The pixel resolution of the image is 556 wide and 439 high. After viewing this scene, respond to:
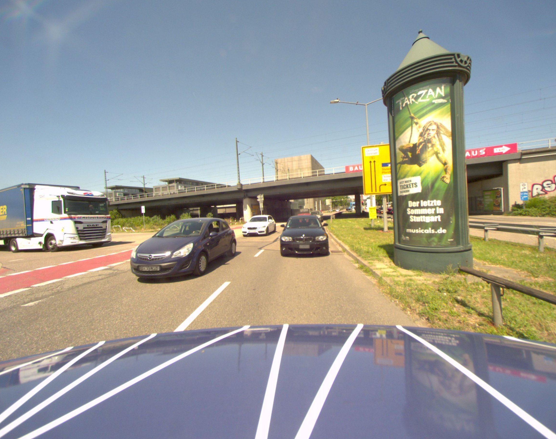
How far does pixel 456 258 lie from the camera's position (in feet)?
13.7

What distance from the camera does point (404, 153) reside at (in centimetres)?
464

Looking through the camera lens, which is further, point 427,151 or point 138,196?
point 138,196

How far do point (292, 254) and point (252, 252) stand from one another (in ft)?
8.79

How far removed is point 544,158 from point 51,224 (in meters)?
41.8

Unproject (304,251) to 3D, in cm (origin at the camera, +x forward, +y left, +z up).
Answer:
(756, -93, -111)

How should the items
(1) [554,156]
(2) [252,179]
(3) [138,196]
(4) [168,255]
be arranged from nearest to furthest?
(4) [168,255] → (1) [554,156] → (2) [252,179] → (3) [138,196]

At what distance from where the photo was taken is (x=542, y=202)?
20.7 meters

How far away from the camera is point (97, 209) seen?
15.3 meters

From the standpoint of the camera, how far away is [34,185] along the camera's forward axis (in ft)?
45.6

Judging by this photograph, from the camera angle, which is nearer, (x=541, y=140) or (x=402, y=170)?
(x=402, y=170)

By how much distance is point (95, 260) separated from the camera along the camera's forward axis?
10.0 metres

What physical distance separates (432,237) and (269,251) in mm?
6491

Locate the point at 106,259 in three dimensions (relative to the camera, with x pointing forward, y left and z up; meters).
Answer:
(9.89, 7.40, -1.74)

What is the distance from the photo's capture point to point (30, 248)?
45.6 feet

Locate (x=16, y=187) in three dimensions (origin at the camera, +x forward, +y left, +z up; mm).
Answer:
(13990, 15837, 1930)

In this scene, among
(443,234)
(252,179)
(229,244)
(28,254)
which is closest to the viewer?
(443,234)

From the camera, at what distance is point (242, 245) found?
1177 cm

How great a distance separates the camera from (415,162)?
4.46 meters

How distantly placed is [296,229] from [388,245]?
3876 mm

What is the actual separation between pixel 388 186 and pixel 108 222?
17748 millimetres

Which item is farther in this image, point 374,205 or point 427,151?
point 374,205

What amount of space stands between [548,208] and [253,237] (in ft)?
90.8
